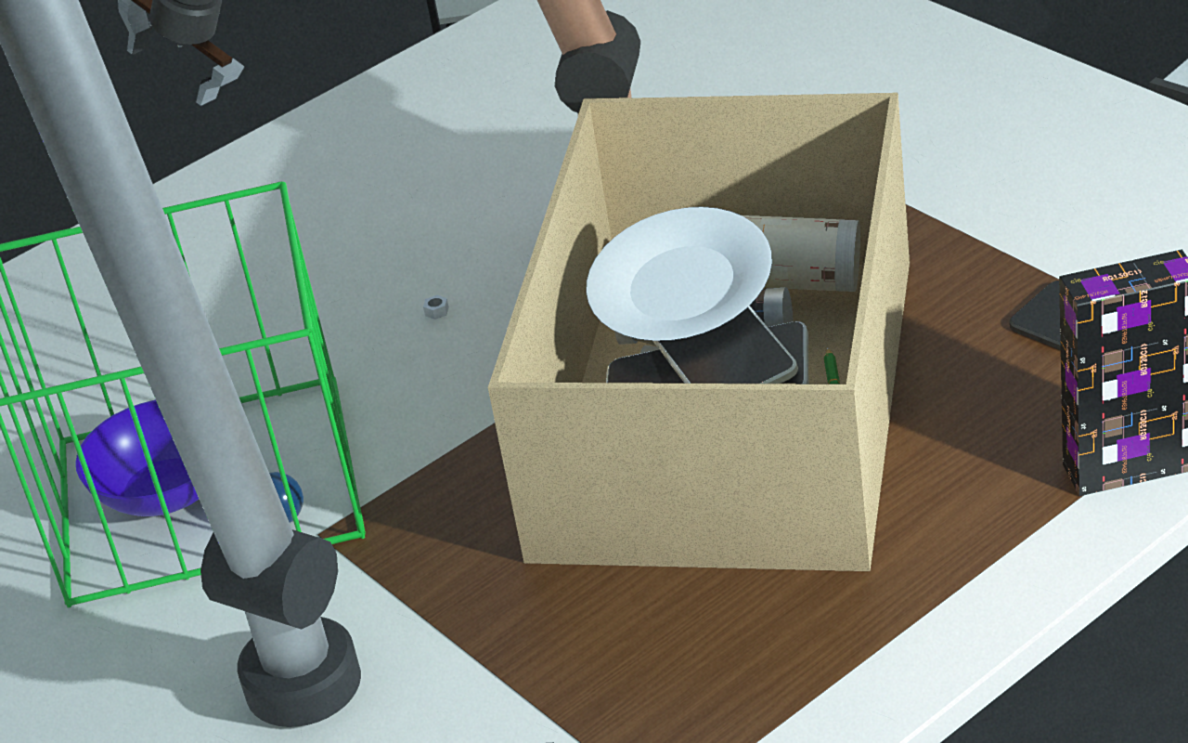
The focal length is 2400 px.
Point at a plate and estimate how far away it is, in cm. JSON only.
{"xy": [678, 273], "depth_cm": 186.0}
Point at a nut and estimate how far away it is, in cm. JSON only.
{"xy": [435, 306], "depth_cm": 206.2}
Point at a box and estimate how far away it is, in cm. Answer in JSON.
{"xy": [1125, 371], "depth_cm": 171.3}
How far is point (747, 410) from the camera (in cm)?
167.0
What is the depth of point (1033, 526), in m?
1.760
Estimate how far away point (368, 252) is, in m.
2.160
